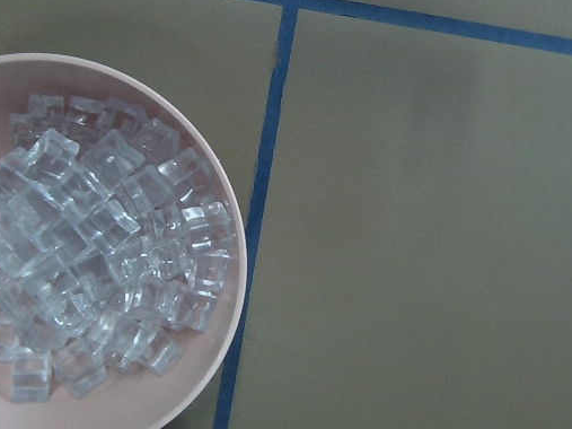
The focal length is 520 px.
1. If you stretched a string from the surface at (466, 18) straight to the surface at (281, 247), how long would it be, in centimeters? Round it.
Roughly 19 centimeters.
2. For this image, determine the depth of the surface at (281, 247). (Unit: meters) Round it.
Roughly 0.35 meters.
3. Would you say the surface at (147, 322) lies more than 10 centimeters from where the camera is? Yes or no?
Yes.
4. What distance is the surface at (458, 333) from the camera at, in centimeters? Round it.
Roughly 36 centimeters.
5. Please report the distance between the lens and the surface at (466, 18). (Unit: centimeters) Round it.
Roughly 33 centimeters.
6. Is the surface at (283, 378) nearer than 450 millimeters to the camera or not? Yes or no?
Yes.
